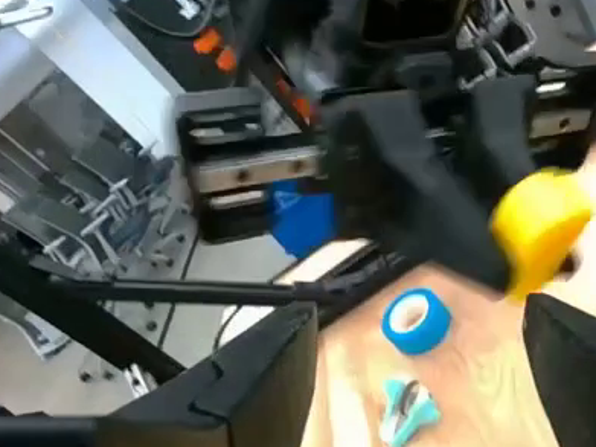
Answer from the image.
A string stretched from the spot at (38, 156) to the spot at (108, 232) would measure 1.375 m.
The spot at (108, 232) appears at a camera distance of 3.849 m.
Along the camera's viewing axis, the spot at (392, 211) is 0.170 m out.
